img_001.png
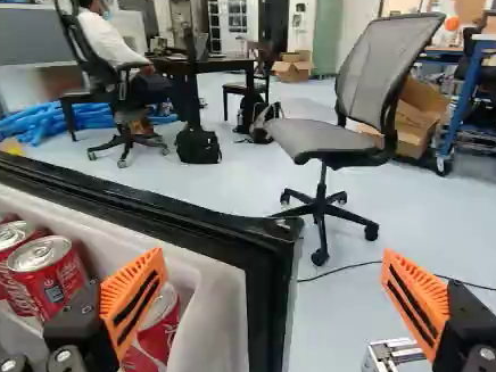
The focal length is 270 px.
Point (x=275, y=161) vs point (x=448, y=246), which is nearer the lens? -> Point (x=448, y=246).
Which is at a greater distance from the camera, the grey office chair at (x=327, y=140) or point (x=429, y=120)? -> My answer is point (x=429, y=120).
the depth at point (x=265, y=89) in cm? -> Somewhere near 331 centimetres.
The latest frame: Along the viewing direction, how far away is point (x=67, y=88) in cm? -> 346 centimetres, roughly.
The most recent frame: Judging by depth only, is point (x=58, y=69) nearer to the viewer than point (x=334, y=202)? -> no
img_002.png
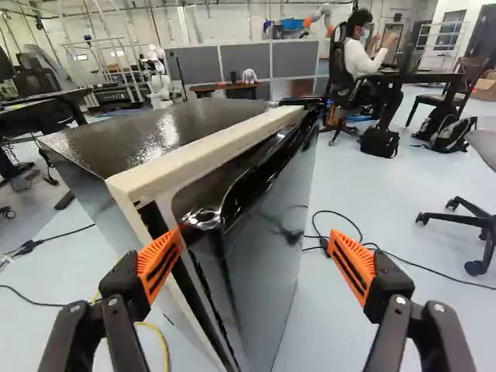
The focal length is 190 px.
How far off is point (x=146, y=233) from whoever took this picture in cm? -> It's roughly 21 centimetres from the lens.
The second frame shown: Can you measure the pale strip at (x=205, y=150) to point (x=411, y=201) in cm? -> It comes to 170 centimetres.
